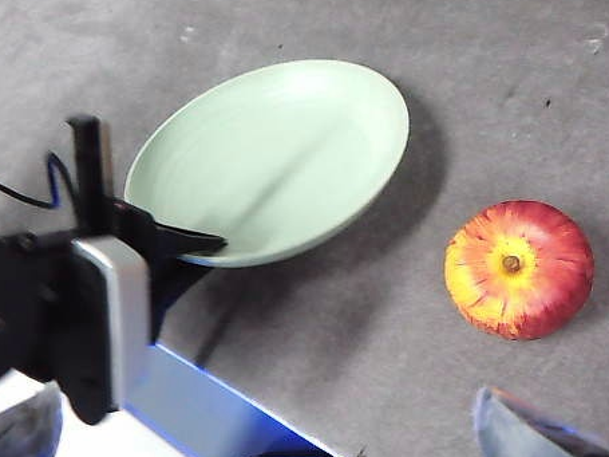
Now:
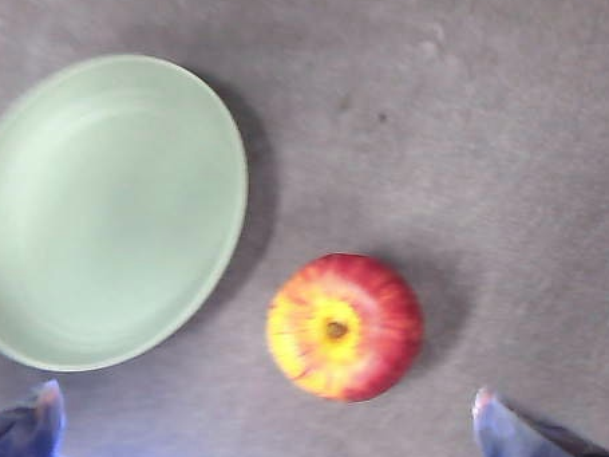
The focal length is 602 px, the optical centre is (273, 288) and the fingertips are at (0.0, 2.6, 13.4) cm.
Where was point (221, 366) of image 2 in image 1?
[383, 316]
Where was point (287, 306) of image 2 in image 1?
[466, 241]
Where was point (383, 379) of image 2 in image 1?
[558, 308]
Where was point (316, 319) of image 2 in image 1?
[494, 253]
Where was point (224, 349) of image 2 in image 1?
[386, 301]
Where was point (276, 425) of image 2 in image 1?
[435, 368]
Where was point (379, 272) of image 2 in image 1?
[555, 214]
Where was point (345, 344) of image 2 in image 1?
[520, 275]
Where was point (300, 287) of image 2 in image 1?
[479, 226]
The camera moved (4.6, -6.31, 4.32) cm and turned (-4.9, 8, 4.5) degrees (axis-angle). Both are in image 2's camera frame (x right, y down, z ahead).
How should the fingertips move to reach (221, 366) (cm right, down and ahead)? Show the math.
Match in image 1: (383, 316)
Lens distortion: small
Corrected for the turn = (383, 316) rotated by (4.9, -8, -4.5) degrees = (298, 259)
Disparity in y = 259 − 366 = -107 px
Pixels from centre = 259 − 288 = -29 px
Depth = (focal length × move down − pixels from centre × move ahead) ÷ disparity = (602 × (-6.31) − (-29) × 4.32) ÷ (-107) = (-3798.62 − (-125.28)) ÷ (-107) = -3673.34 ÷ (-107) = 34.3 cm
Right of the camera = (x − centre x) × depth ÷ focal length = (221 − 273) × 34.3 ÷ 602 = -3.0 cm
Down from the camera = (y − centre y) × depth ÷ focal length = (366 − 288) × 34.3 ÷ 602 = 4.4 cm
Offset = (right, down, depth) − fingertips = (-3.0, 4.4, 34.3) − (0.0, 2.6, 13.4) = (-3.0, 1.8, 20.9) cm
Between the fingers? no
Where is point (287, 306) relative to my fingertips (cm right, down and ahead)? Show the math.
Match in image 1: (466, 241)
Lens distortion: small
Corrected for the turn = (466, 241) rotated by (4.9, -8, -4.5) degrees = (372, 180)
Disparity in y = 180 − 306 = -126 px
Pixels from centre = 180 − 288 = -108 px
Depth = (focal length × move down − pixels from centre × move ahead) ÷ disparity = (602 × (-6.31) − (-108) × 4.32) ÷ (-126) = (-3798.62 − (-466.56)) ÷ (-126) = -3332.06 ÷ (-126) = 26.4 cm
Right of the camera = (x − centre x) × depth ÷ focal length = (287 − 273) × 26.4 ÷ 602 = 0.6 cm
Down from the camera = (y − centre y) × depth ÷ focal length = (306 − 288) × 26.4 ÷ 602 = 0.8 cm
Offset = (right, down, depth) − fingertips = (0.6, 0.8, 26.4) − (0.0, 2.6, 13.4) = (0.6, -1.8, 13.0) cm
Between the fingers? no
